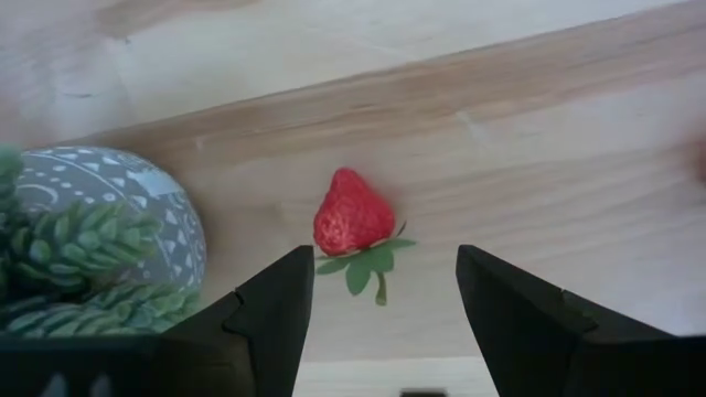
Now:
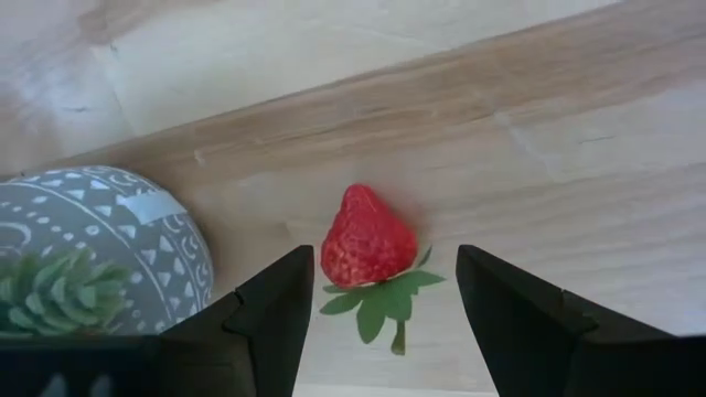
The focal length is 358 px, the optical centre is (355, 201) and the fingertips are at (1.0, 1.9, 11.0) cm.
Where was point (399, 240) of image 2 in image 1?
[381, 212]
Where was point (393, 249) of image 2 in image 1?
[376, 220]
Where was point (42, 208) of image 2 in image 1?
[63, 176]
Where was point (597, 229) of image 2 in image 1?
[534, 207]
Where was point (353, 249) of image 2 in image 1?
[344, 217]
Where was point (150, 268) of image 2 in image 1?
[159, 235]
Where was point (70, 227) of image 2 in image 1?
[90, 193]
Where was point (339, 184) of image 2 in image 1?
[327, 168]
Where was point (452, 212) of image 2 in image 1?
[424, 192]
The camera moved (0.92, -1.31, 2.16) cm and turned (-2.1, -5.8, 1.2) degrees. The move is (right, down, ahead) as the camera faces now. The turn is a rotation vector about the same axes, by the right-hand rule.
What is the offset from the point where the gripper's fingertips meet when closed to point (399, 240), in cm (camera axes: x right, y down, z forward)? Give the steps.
Same point in image 1: (381, 212)
Lens distortion: small
Corrected for the turn = (381, 212) rotated by (2.1, 5.8, -1.2) degrees = (418, 198)
Parallax in y = 198 - 240 = -42 px
Pixels from centre = 198 - 201 = -3 px
Depth = (focal length · move down - pixels from centre · move ahead) / parallax = (358 · (-1.31) - (-3) · 2.16) / (-42) = (-468.98 - (-6.48)) / (-42) = -462.5 / (-42) = 11.0 cm
Right of the camera = (x - centre x) · depth / focal length = (399 - 355) · 11.0 / 358 = 1.4 cm
Down from the camera = (y - centre y) · depth / focal length = (240 - 201) · 11.0 / 358 = 1.2 cm
From the fingertips = (right, down, depth) - fingertips = (1.4, 1.2, 11.0) - (1.0, 1.9, 11.0) = (0.4, -0.7, 0.0) cm
Is that point where the fingertips would close? yes
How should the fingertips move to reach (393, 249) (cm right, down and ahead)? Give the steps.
Same point in image 1: (376, 220)
Lens distortion: small
Corrected for the turn = (376, 220) rotated by (2.1, 5.8, -1.2) degrees = (413, 206)
Parallax in y = 206 - 249 = -43 px
Pixels from centre = 206 - 201 = 5 px
Depth = (focal length · move down - pixels from centre · move ahead) / parallax = (358 · (-1.31) - 5 · 2.16) / (-43) = (-468.98 - 10.8) / (-43) = -479.78 / (-43) = 11.2 cm
Right of the camera = (x - centre x) · depth / focal length = (393 - 355) · 11.2 / 358 = 1.2 cm
Down from the camera = (y - centre y) · depth / focal length = (249 - 201) · 11.2 / 358 = 1.5 cm
From the fingertips = (right, down, depth) - fingertips = (1.2, 1.5, 11.2) - (1.0, 1.9, 11.0) = (0.2, -0.4, 0.2) cm
Is that point where the fingertips would close? yes
